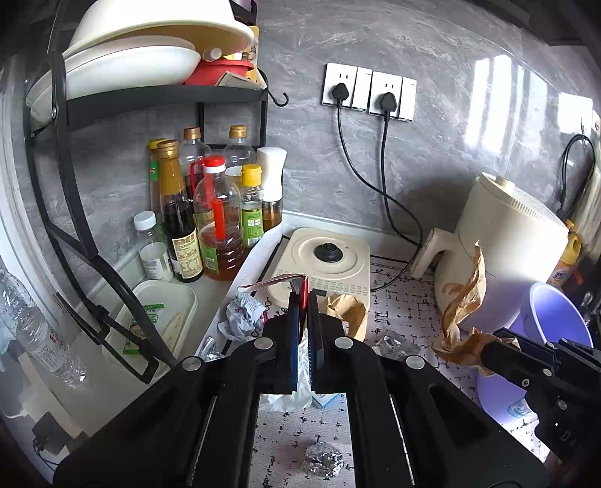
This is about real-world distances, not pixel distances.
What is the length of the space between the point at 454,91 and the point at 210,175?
482mm

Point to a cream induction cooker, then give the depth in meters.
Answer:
(302, 255), 0.451 meters

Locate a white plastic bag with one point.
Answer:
[289, 398]

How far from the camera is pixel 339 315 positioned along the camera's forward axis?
11.98 inches

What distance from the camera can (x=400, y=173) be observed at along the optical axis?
0.433 metres

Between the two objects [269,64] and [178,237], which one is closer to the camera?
[178,237]

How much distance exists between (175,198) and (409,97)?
44.7 cm

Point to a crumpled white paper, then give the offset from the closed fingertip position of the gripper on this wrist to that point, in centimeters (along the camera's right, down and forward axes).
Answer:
(242, 314), offset (-7.8, 6.6, 17.0)

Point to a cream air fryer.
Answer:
(511, 255)

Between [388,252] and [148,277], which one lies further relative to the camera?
[388,252]

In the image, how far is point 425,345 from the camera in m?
0.314

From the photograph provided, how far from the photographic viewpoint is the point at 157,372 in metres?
0.217

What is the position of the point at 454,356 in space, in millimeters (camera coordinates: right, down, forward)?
(104, 78, 115)

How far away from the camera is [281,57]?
0.354m

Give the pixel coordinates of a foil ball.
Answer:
(323, 458)

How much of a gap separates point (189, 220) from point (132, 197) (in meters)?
0.133

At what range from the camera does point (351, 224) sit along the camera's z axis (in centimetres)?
52.1

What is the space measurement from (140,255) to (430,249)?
529mm

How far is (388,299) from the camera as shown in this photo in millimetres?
403

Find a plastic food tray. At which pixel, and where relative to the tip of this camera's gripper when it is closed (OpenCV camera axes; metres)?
[162, 319], offset (-0.209, 0.085, 0.161)

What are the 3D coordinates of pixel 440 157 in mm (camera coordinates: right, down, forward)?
(290, -171, 390)

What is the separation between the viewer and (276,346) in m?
0.077

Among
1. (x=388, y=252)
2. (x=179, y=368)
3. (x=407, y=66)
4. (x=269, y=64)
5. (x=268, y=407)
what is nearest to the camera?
(x=179, y=368)
